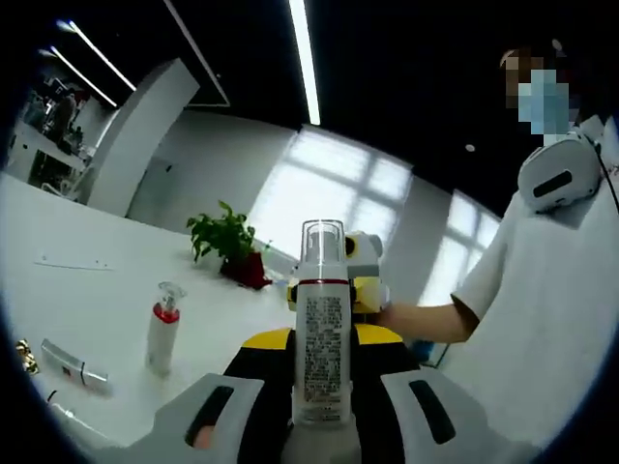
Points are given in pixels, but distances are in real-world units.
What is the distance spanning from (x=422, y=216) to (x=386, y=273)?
915 millimetres

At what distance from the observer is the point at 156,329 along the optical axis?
20.9 centimetres

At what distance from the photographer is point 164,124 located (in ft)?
6.78

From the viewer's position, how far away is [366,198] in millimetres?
2605

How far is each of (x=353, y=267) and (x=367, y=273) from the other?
0.02 m

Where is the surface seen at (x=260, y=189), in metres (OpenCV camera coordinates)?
(-0.716, -0.568, 2.656)

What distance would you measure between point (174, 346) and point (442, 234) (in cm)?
295.5

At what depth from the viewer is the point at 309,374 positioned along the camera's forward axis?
0.08 metres

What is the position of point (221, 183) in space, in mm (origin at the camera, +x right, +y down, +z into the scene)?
(-1322, -706, 2689)

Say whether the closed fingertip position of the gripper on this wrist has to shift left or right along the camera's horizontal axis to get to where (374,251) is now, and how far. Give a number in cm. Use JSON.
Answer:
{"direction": "right", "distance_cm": 7.6}

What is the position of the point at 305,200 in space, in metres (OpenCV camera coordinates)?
(-0.116, -0.411, 2.642)

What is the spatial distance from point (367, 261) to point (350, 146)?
9.319ft

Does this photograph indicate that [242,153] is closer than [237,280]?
No

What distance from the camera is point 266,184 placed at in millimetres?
2676

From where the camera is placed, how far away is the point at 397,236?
248.0 cm

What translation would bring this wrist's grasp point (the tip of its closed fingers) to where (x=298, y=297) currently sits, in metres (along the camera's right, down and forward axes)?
(-0.006, -0.016, -0.019)

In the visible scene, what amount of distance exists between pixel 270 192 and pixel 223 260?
1819 mm

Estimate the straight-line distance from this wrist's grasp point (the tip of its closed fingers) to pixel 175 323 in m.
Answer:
0.24

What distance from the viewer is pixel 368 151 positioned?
2.71 meters

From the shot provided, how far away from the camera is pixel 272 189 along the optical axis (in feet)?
8.81

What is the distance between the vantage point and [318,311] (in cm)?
9.5

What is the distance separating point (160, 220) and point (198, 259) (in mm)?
2531

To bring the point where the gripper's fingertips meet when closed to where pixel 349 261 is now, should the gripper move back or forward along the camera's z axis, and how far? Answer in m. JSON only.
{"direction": "forward", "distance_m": 0.113}

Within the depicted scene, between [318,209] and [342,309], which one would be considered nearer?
[342,309]

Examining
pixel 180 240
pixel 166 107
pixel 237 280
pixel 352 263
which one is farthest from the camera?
pixel 166 107

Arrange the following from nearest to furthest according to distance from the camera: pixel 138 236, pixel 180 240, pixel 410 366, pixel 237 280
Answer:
pixel 410 366 → pixel 138 236 → pixel 237 280 → pixel 180 240

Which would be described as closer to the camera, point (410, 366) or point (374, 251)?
point (410, 366)
